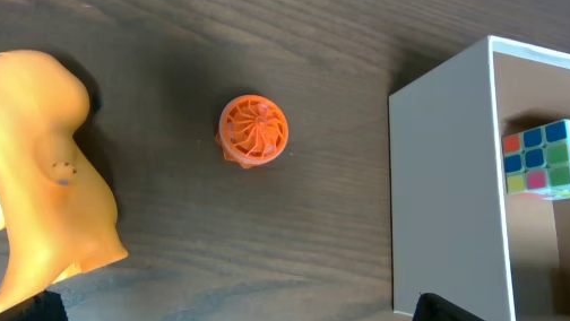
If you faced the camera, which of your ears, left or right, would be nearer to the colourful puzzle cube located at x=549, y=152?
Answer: left
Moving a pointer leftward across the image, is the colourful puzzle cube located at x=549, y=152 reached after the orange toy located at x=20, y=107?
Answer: no
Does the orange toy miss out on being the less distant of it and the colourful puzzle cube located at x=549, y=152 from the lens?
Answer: no
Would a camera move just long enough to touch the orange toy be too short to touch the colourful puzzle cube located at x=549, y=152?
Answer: yes
